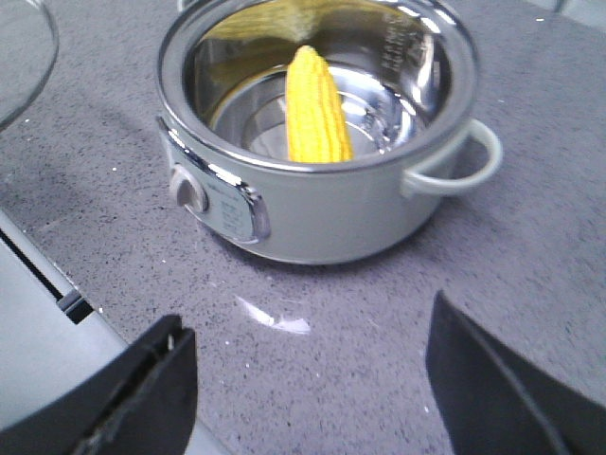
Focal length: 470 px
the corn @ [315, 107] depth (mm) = 375
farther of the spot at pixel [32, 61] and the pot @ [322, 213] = spot at pixel [32, 61]
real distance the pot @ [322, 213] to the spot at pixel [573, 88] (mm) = 387
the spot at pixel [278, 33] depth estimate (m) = 0.429
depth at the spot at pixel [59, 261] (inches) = 15.9
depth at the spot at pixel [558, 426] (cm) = 6.6
